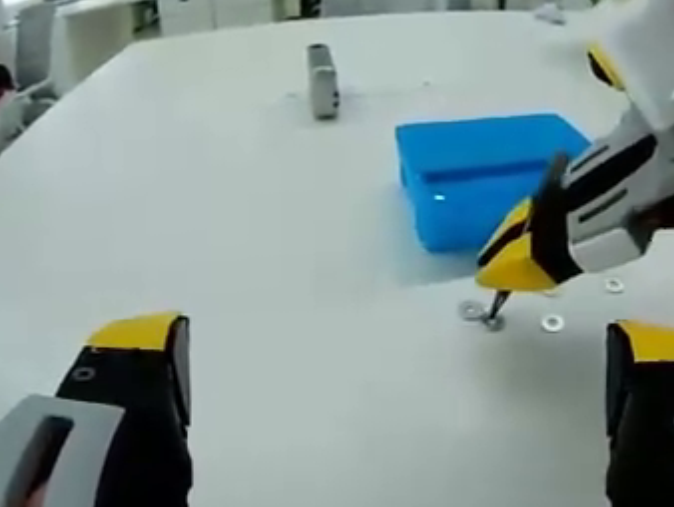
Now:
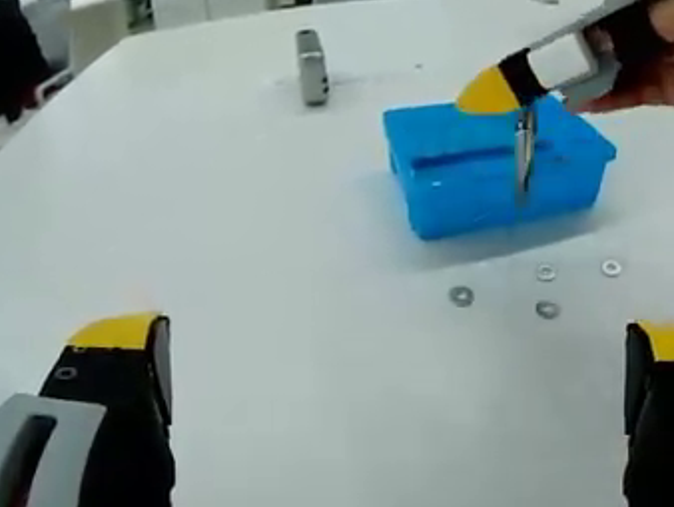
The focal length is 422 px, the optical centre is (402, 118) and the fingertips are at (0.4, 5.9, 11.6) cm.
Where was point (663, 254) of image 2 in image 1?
[664, 273]
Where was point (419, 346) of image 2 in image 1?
[426, 356]
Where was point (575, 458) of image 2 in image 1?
[575, 467]
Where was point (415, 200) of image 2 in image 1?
[423, 214]
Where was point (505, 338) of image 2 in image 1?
[510, 350]
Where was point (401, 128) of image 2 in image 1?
[413, 143]
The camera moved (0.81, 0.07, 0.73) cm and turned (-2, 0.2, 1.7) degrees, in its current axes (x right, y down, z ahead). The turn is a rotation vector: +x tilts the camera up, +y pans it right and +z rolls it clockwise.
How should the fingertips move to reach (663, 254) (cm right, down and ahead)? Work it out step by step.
In image 1: (664, 273)
Lens distortion: too large to triangulate
Estimated depth ~ 26.4 cm
Right of the camera ~ 19.7 cm
Down from the camera ~ 10.3 cm
From the fingertips = (right, down, depth) - fingertips = (19.7, 10.3, 26.4) - (0.4, 5.9, 11.6) = (19.3, 4.4, 14.8) cm
Would the fingertips close on that exact spot? no
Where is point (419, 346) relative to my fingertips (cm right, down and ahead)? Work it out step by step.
In image 1: (426, 356)
Lens distortion: too large to triangulate
Estimated depth ~ 21.9 cm
Right of the camera ~ 1.0 cm
Down from the camera ~ 13.1 cm
From the fingertips = (right, down, depth) - fingertips = (1.0, 13.1, 21.9) - (0.4, 5.9, 11.6) = (0.6, 7.2, 10.3) cm
Would the fingertips close on that exact spot? no
